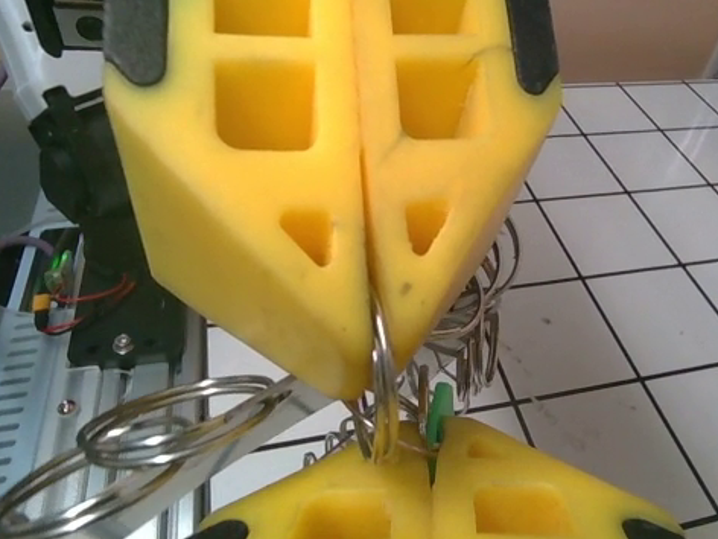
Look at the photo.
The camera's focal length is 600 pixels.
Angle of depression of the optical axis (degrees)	47 degrees
